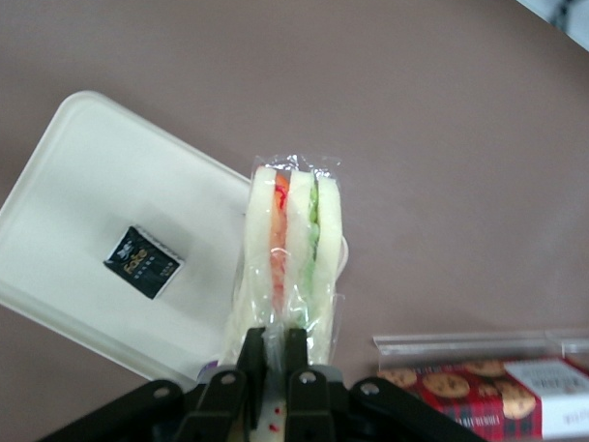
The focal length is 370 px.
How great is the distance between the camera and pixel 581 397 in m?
0.363

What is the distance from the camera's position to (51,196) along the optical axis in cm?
45.1

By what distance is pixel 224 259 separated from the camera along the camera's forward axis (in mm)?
462

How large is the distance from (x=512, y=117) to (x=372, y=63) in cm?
19.4

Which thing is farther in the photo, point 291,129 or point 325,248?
point 291,129

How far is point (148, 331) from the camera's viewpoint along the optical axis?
46.1 cm

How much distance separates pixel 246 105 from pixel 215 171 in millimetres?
89

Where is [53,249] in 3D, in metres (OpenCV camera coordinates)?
(-0.290, 0.034, 0.453)

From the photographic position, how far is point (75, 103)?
449 millimetres

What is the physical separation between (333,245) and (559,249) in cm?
44.7

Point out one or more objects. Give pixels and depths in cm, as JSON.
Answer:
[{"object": "sandwich", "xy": [291, 252], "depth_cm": 16.9}, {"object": "tray", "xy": [77, 226], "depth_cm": 45.3}]

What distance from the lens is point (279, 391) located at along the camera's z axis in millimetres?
138

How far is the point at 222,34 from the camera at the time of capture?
17.85 inches

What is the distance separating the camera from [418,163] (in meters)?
0.467

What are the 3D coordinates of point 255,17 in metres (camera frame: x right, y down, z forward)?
(-0.047, -0.250, 0.454)

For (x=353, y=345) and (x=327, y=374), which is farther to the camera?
(x=353, y=345)

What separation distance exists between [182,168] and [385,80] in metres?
0.275
